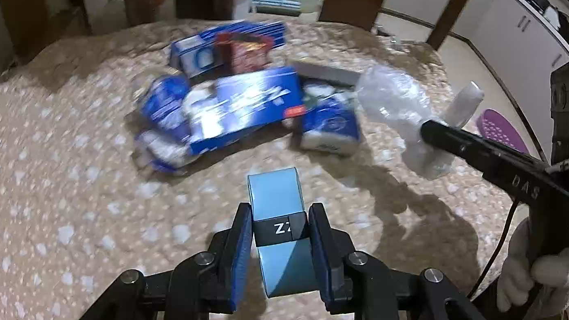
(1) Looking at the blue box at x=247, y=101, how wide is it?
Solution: 4.8cm.
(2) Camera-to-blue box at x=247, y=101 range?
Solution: 19.5cm.
